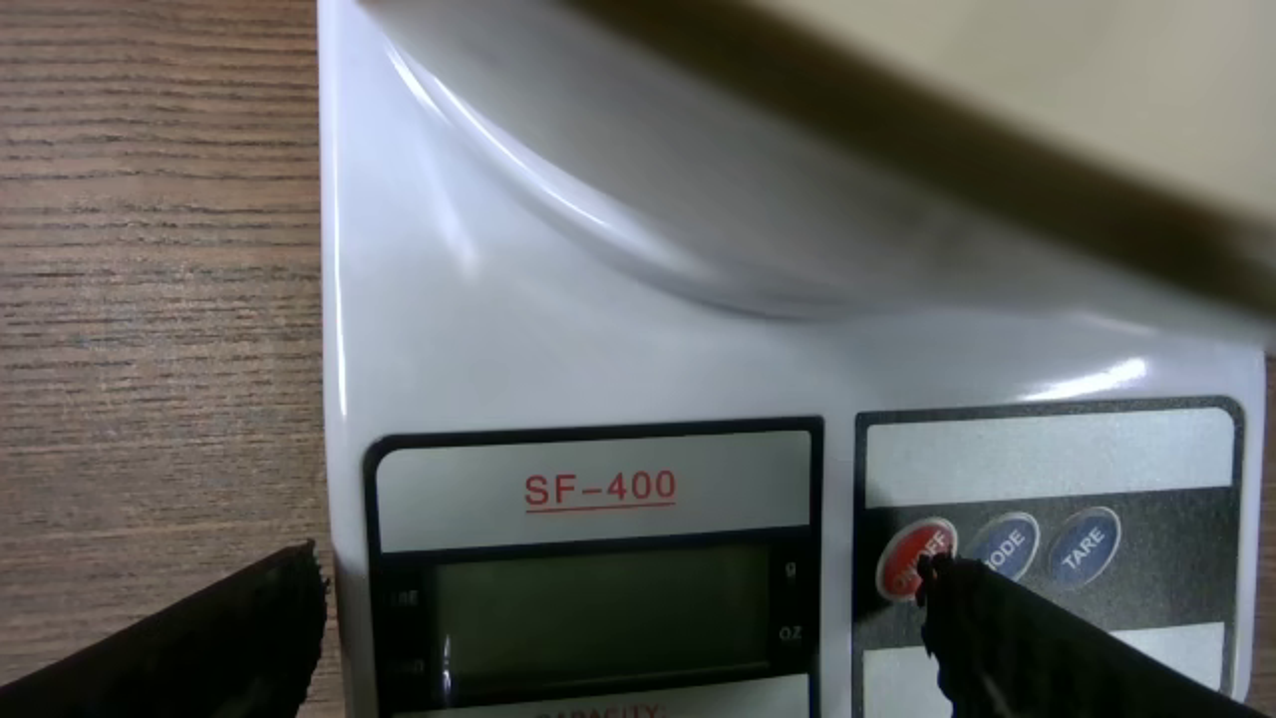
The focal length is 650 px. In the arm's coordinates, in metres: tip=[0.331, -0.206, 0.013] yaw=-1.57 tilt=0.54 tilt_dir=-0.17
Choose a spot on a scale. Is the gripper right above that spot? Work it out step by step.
Scale: pixel (652, 477)
Going straight down, the gripper lands at: (632, 587)
Gap right in the image ≈ 0.002 m
Gap up in the image ≈ 0.016 m
Image right, in the arm's axes = (cos(yaw), sin(yaw)) = (cos(-1.57), sin(-1.57)) = (0.001, -1.000)
Image up, in the arm's axes = (-sin(yaw), cos(yaw)) = (1.000, 0.001)
Move = gap right × image right + gap up × image up = 0.002 × (0.001, -1.000) + 0.016 × (1.000, 0.001) = (0.016, -0.002) m
New position = tip + move = (0.331, -0.206) + (0.016, -0.002) = (0.347, -0.208) m
Distance to move = √(0.016² + (-0.002)²) = 0.016 m
Lined up (within 0.02 m)? 0.016 < 0.02, so yes
